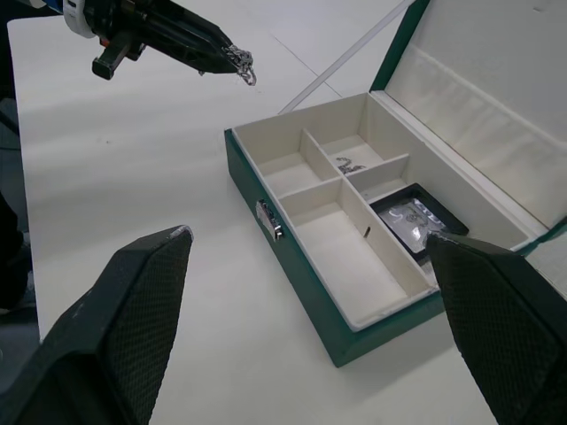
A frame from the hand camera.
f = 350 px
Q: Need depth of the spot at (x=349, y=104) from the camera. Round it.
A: about 36 centimetres
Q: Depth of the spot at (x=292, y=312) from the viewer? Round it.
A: about 27 centimetres
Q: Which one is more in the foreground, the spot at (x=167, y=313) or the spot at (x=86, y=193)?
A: the spot at (x=167, y=313)
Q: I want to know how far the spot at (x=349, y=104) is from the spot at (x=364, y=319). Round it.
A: about 22 centimetres
